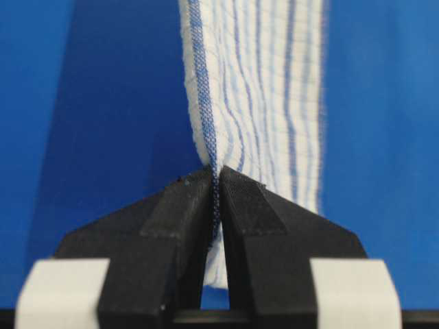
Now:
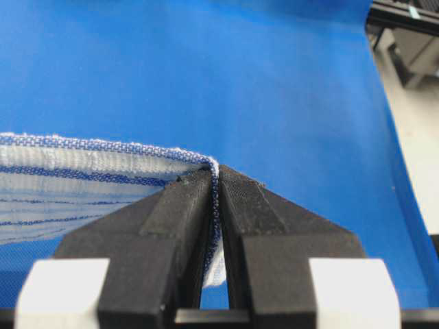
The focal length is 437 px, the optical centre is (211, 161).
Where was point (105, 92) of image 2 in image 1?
out of view
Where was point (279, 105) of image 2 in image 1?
out of view
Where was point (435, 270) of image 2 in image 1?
out of view
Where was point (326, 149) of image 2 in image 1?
out of view
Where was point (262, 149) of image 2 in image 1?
out of view
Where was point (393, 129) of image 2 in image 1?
out of view
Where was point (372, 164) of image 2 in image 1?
out of view
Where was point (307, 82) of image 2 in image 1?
out of view
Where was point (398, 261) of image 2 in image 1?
out of view
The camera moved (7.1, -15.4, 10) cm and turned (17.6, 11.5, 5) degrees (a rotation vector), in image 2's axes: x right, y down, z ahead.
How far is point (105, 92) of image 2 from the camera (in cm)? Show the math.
In image 1: out of view, so can't triangulate
Depth by eye ≈ 34.3 cm
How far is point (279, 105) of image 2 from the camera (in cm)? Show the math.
In image 1: out of view, so can't triangulate
Depth by eye ≈ 38.6 cm
